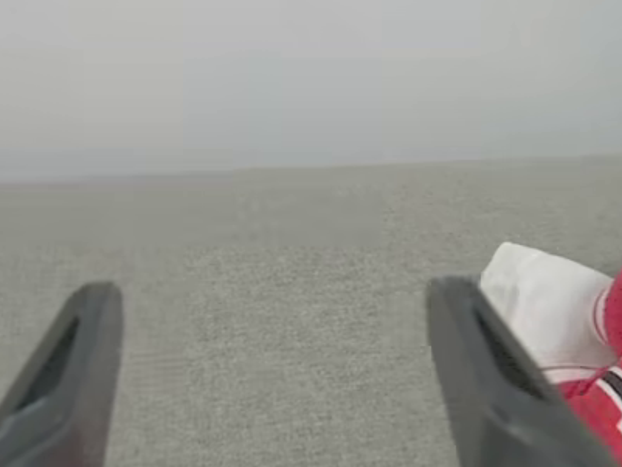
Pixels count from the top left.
Is the spot at (51,402) located more distant from the camera compared to the spot at (326,317)? no
Is the spot at (418,48) located more distant from the camera compared to the spot at (501,356)? yes
Estimate the camera's range to the spot at (594,273). (Unit: m) 0.343 metres
Need depth of the spot at (222,295) from the camera. (Unit: m) 0.346 metres
What's the distance to the spot at (92,269) from the camera position in m? 0.358 metres
Estimate the real-world distance between the spot at (326,317) and the spot at (418,48). (Unit: m) 0.310 metres
